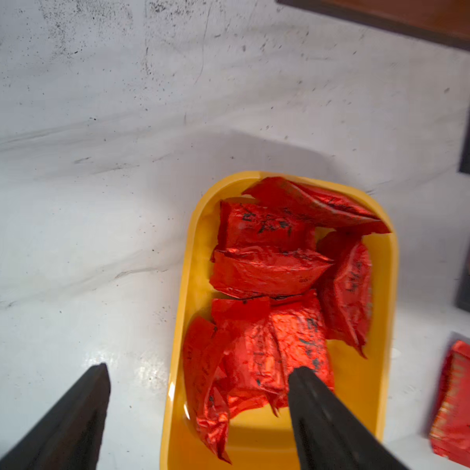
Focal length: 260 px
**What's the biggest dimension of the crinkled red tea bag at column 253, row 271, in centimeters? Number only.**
9.0

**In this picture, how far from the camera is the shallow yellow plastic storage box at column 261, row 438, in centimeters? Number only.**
25.4

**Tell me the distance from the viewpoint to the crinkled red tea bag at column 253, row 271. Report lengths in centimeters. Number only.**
20.9

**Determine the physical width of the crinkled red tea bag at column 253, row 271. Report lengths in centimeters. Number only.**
4.3

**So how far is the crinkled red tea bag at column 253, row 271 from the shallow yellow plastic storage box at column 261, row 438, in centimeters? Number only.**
16.4

